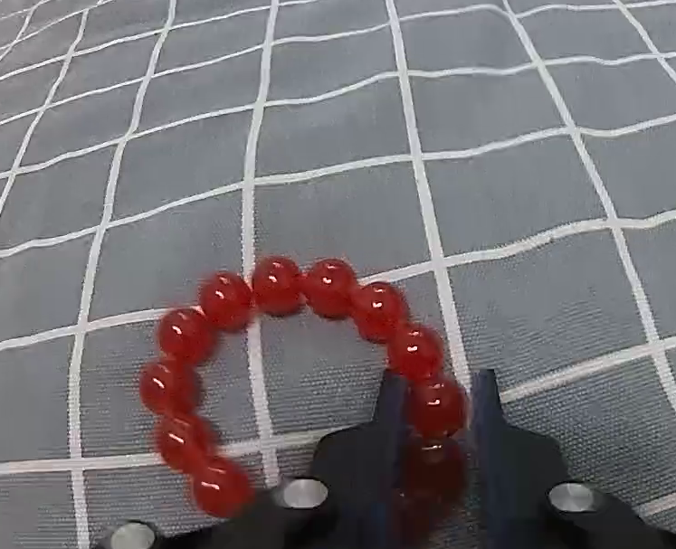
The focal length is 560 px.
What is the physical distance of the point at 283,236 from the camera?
0.15 m

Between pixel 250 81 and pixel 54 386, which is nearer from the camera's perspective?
pixel 54 386

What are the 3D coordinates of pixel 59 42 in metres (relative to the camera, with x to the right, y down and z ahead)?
(-0.142, -0.109, 0.232)

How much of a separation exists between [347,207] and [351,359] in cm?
4.4

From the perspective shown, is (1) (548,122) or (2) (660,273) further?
(1) (548,122)

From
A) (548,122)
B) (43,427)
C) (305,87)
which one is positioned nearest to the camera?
(43,427)

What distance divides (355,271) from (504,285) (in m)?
0.04

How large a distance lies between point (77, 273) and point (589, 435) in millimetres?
143

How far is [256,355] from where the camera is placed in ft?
0.43

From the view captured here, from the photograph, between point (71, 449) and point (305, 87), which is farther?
point (305, 87)

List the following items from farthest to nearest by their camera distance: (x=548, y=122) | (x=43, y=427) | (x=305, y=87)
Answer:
(x=305, y=87) > (x=548, y=122) > (x=43, y=427)

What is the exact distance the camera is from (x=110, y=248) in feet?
0.51

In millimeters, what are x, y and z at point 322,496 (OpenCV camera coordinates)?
(-3, 33, 78)

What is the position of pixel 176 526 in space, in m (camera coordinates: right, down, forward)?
(-0.039, 0.056, 0.114)

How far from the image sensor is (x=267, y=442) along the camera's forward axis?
12.1cm

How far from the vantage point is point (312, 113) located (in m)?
0.17

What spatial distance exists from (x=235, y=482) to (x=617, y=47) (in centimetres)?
19.1

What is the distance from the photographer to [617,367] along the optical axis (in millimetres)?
115

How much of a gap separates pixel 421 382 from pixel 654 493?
58mm

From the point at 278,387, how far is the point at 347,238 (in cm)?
4.3

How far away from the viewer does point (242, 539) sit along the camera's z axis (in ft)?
0.23

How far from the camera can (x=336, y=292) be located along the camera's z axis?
0.13 meters

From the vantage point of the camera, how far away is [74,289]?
149 mm
